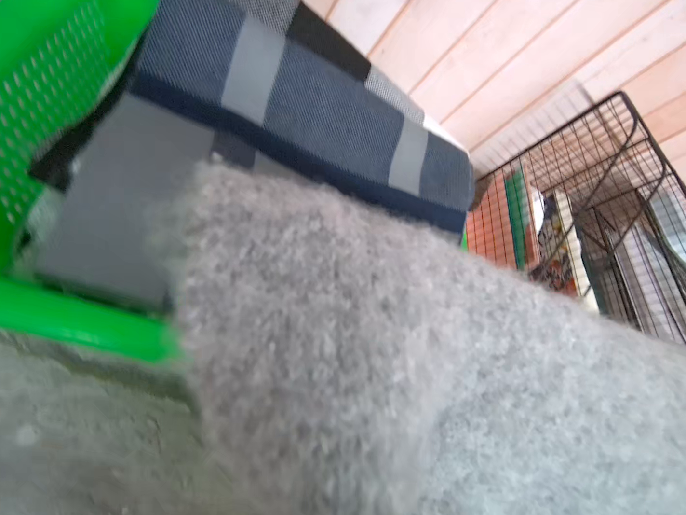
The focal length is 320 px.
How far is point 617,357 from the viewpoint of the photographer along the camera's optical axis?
128mm

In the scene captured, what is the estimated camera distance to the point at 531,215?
0.398m

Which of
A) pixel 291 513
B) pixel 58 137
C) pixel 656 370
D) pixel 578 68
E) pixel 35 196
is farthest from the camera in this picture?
pixel 578 68

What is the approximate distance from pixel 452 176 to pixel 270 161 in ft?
0.547

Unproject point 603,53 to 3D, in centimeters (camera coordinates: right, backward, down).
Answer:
(31.2, -37.8, -22.8)

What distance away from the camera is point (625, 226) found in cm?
46.8

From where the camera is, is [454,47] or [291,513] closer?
[291,513]

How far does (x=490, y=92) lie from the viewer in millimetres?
430

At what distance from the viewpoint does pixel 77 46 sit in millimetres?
210

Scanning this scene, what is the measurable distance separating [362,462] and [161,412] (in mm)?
211

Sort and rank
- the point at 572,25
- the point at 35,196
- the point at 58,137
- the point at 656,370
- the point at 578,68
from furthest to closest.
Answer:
the point at 578,68
the point at 572,25
the point at 35,196
the point at 58,137
the point at 656,370

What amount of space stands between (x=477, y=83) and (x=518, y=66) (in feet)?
0.164

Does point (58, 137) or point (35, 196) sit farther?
point (35, 196)

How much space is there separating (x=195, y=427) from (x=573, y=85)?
54.7cm

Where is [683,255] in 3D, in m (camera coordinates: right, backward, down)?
(0.461, -0.431, -0.003)

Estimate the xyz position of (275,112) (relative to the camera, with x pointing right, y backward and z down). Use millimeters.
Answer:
(-49, -234, -98)

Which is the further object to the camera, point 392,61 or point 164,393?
point 392,61

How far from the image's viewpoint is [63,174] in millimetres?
176

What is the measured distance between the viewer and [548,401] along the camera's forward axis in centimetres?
11.1

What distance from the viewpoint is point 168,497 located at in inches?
8.51

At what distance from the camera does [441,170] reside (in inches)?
11.72

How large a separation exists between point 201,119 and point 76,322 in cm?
14.3

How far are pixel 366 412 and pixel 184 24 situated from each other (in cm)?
24.0
